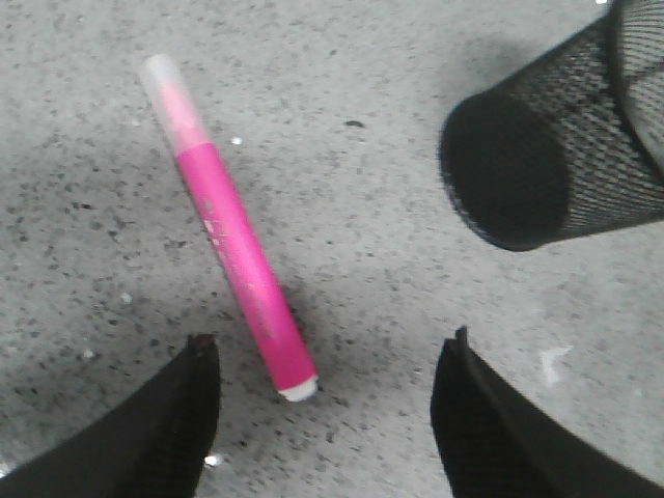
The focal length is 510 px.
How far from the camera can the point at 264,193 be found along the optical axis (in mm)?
207

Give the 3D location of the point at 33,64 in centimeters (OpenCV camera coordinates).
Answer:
(-10.4, -5.7, 18.0)

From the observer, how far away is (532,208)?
0.691 feet

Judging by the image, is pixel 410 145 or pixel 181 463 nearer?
pixel 181 463

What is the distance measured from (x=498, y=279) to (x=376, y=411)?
0.088 m

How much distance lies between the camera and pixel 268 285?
0.187 meters

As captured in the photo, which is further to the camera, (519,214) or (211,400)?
(519,214)

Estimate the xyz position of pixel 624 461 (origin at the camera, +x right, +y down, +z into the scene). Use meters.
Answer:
(0.145, 0.116, 0.257)

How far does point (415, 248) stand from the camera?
23.0cm

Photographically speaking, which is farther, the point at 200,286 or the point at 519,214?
the point at 519,214

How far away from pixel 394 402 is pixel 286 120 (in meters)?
0.126

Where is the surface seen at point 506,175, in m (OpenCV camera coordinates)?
(0.072, -0.022, 0.212)

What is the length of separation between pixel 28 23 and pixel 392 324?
17.9 cm

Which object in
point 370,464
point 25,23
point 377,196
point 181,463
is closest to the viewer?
point 181,463

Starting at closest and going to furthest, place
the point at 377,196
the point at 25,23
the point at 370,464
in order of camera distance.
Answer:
the point at 25,23 < the point at 370,464 < the point at 377,196

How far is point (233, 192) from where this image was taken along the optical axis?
190 mm

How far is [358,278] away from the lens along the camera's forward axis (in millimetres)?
217

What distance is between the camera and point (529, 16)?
29.1 cm

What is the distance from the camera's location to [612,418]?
0.259m

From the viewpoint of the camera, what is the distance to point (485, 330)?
0.779 ft

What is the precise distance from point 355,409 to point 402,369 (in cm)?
2.6

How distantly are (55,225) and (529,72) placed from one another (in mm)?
185

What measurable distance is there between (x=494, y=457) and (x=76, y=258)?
0.148 metres
